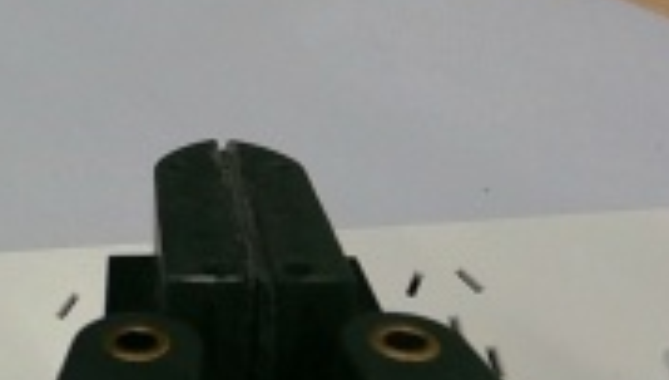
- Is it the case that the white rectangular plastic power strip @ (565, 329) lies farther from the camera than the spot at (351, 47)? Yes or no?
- no
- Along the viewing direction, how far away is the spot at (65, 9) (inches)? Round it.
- 13 in
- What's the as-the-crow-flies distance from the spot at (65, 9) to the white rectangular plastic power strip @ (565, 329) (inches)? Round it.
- 9 in
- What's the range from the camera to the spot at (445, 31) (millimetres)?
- 330 mm
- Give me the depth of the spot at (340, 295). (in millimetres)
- 78 mm
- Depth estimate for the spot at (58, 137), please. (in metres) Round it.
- 0.28 m
